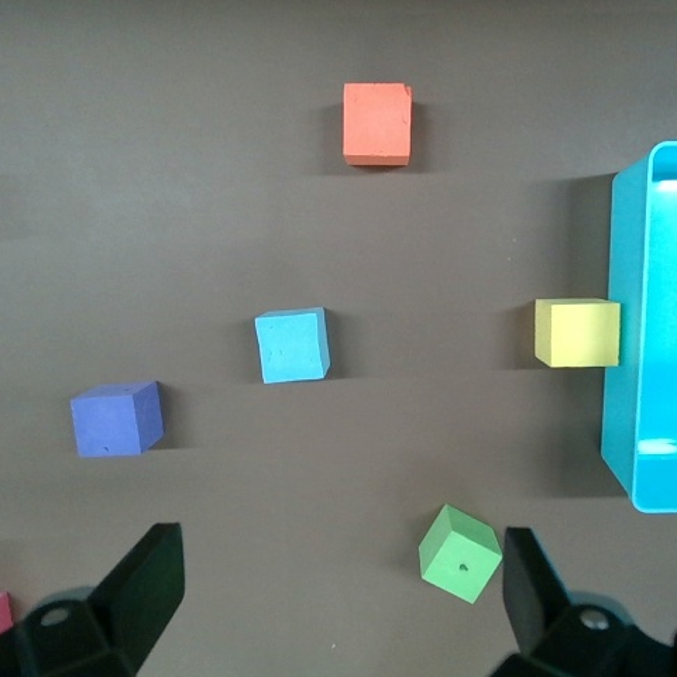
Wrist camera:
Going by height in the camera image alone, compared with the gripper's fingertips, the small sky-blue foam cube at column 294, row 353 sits higher.
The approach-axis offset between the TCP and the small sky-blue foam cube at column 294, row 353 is 35 cm.
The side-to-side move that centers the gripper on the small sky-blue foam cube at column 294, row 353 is 7 cm left.
